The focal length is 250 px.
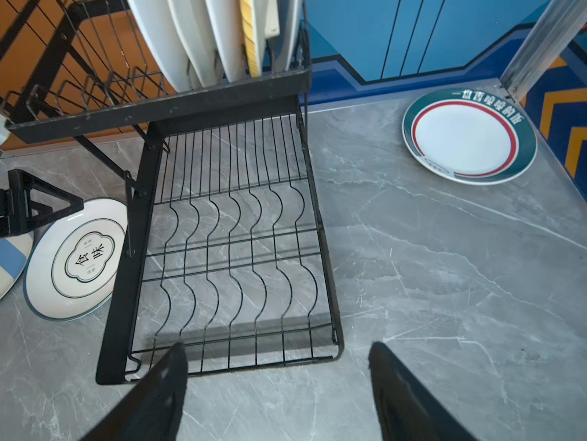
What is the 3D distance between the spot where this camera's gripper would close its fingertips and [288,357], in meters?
0.267

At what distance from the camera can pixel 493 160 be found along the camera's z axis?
0.432 meters

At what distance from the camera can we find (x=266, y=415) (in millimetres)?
311

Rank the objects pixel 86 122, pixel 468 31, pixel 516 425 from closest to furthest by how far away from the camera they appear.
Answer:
pixel 86 122
pixel 516 425
pixel 468 31

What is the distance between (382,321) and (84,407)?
42.3 cm

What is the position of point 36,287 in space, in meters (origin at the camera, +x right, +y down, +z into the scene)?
(-0.433, 0.105, 0.390)

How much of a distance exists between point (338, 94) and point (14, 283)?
0.695 meters

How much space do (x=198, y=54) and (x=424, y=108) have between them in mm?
447

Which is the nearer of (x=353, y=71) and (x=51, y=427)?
(x=51, y=427)

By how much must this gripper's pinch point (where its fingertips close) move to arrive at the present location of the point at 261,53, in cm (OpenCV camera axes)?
(-1.9, -16.7, 8.7)

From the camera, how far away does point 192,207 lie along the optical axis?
17.32 inches

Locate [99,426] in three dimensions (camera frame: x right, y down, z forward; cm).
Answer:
(-4.7, 4.7, 5.8)

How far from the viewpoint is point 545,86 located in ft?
1.621

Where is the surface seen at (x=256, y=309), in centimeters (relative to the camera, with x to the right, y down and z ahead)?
(-5.5, 12.1, 36.2)

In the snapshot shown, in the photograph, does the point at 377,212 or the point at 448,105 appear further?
the point at 448,105

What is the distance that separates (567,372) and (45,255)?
0.778 meters

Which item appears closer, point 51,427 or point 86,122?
point 86,122

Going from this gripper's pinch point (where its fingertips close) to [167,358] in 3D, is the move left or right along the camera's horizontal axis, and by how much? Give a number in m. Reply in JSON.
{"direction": "left", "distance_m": 0.036}

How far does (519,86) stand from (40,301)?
3.152ft

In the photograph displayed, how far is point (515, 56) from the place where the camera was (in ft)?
1.664

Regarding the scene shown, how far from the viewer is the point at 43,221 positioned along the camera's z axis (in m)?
0.267

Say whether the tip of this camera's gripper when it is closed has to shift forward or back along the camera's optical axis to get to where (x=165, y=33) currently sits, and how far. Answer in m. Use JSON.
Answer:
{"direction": "forward", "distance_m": 0.065}

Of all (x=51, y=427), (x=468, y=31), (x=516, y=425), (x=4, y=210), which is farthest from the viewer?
(x=468, y=31)

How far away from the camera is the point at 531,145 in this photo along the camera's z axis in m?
0.420

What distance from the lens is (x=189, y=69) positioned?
0.189m

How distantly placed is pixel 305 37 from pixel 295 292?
0.957 ft

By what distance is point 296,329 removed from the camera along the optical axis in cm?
34.8
